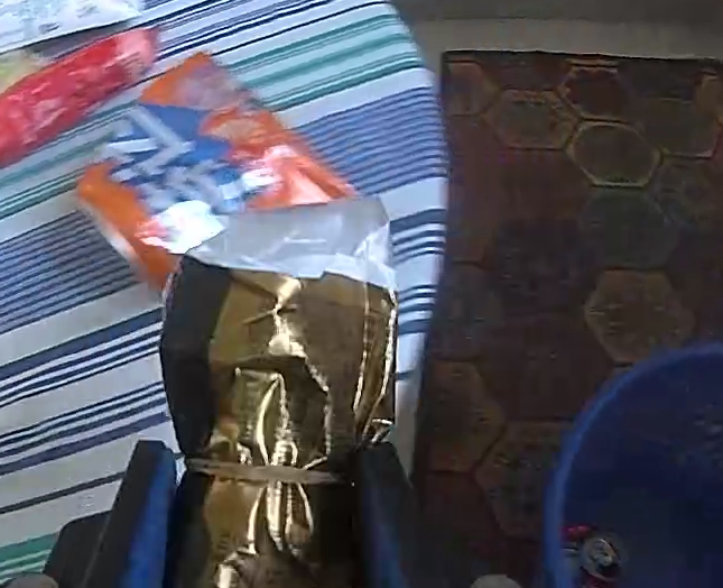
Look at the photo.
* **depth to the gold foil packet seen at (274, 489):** 9.8 centimetres
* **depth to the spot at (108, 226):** 20.5 centimetres
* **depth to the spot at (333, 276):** 10.8 centimetres
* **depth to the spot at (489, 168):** 84.5 centimetres
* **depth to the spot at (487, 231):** 78.3 centimetres
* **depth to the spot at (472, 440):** 63.8 centimetres
